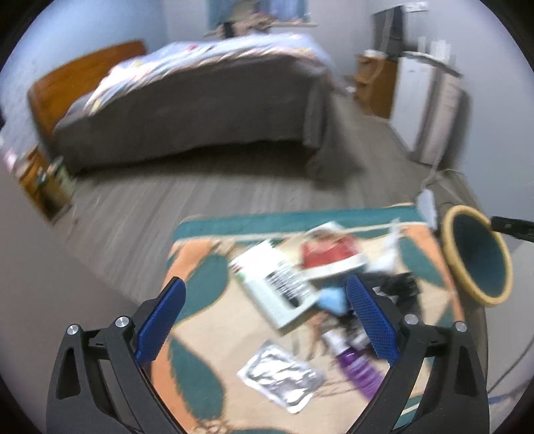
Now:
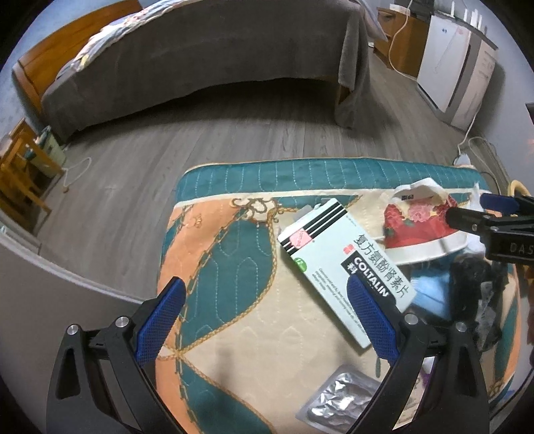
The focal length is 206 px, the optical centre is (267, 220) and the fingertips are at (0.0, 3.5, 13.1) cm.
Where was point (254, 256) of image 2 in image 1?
[218, 274]
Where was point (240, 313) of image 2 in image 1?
[208, 306]
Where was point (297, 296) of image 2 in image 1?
[241, 297]
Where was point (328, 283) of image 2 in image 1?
[261, 290]
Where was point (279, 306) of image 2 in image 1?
[230, 303]
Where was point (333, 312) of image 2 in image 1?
[263, 308]
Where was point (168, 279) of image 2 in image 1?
[168, 280]
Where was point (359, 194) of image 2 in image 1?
[289, 236]
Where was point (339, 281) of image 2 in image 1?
[263, 287]
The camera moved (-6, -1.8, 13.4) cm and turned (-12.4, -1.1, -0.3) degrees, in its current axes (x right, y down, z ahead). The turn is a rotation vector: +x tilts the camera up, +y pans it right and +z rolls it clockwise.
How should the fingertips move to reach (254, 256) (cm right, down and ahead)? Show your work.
Same point in image 1: (218, 274)
Lens distortion: too large to triangulate
Estimated depth ≈ 19.2 cm
Right of the camera = (x - centre x) · depth / focal length = (254 - 267) · 19.2 / 206 = -1.2 cm
Down from the camera = (y - centre y) · depth / focal length = (256 - 220) · 19.2 / 206 = 3.4 cm
Offset = (right, down, depth) - fingertips = (-1.2, 3.4, 19.2) - (0.0, 3.5, 13.1) = (-1.2, -0.1, 6.1) cm
Between the fingers? no
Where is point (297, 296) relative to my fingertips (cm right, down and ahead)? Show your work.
Same point in image 1: (241, 297)
Lens distortion: too large to triangulate
Estimated depth ≈ 17.3 cm
Right of the camera ≈ 2.6 cm
Down from the camera ≈ 6.8 cm
Offset = (right, down, depth) - fingertips = (2.6, 6.8, 17.3) - (0.0, 3.5, 13.1) = (2.6, 3.3, 4.2) cm
Between the fingers? no
